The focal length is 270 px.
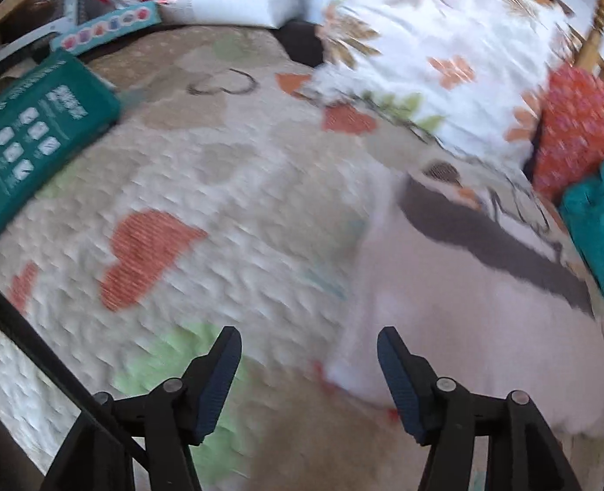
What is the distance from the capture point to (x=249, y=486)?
0.11m

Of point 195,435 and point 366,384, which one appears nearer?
point 195,435

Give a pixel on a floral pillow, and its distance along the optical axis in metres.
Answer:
[435,55], 0.307 metres

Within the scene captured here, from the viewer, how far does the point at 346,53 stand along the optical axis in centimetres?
35.3

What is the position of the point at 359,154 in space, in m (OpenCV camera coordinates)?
(0.071, -0.113, 0.315)

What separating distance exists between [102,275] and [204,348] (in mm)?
100

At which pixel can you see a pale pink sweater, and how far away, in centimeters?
(458, 312), 16.9 centimeters

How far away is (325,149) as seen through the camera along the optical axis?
0.30 metres

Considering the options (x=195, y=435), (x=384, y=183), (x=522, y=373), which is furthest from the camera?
(x=384, y=183)

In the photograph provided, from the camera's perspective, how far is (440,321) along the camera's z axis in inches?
6.42

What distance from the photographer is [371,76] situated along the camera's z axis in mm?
359

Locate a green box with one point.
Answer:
[29,142]

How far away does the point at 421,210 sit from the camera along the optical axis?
0.26 meters

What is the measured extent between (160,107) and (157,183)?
0.15m

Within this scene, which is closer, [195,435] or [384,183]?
[195,435]

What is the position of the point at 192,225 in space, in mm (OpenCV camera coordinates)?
(-89, -17, 205)

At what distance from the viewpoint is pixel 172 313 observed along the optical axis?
15.9cm

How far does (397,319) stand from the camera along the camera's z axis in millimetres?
168

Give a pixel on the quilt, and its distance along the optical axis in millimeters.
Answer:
(226, 194), 232 millimeters

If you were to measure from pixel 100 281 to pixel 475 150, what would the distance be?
51.8cm

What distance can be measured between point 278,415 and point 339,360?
0.172 ft
